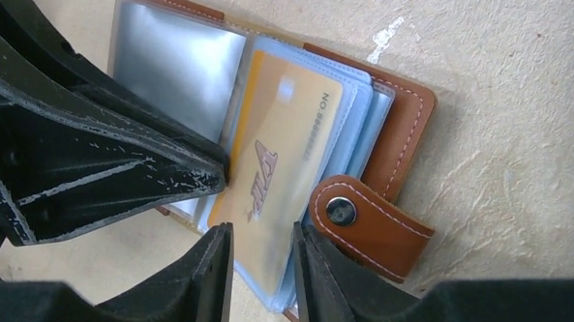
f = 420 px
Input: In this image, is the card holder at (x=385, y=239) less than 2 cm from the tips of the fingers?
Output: no
